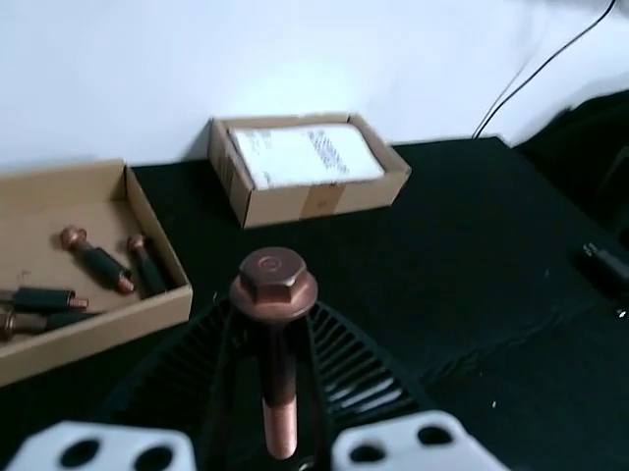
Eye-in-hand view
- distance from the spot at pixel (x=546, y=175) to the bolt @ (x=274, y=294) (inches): 26.9
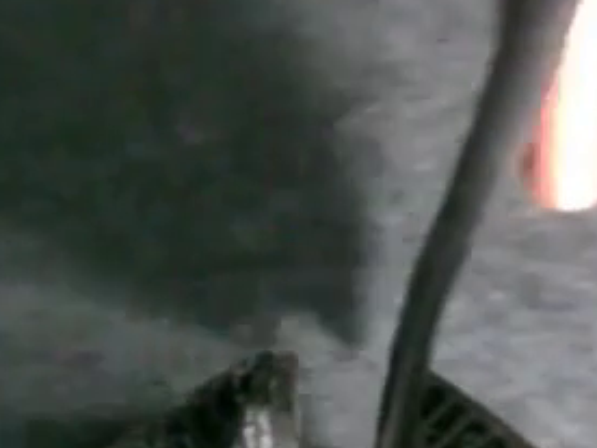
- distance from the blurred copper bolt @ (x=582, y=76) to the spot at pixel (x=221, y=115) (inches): 1.8
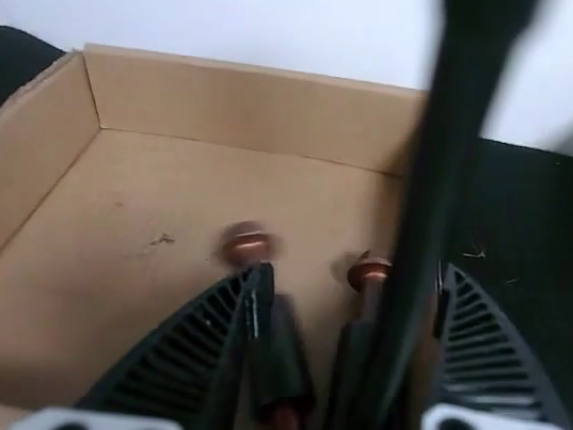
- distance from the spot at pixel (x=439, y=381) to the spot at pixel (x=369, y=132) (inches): 5.7
